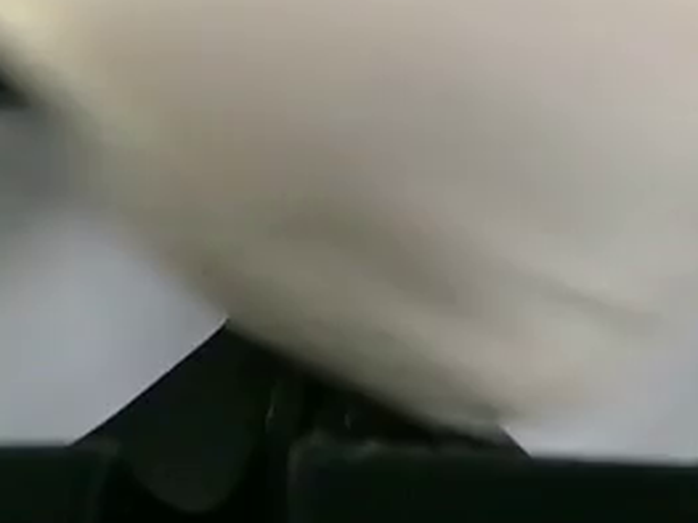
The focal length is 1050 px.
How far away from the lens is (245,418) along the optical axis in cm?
8.7

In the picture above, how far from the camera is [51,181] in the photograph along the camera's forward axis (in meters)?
0.30

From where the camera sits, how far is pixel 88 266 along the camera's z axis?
0.30 m

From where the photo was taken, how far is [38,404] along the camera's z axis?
0.934ft

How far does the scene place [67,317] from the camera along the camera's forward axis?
292 mm

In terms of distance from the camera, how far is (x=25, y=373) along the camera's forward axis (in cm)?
28.4

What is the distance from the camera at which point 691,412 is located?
0.40 meters
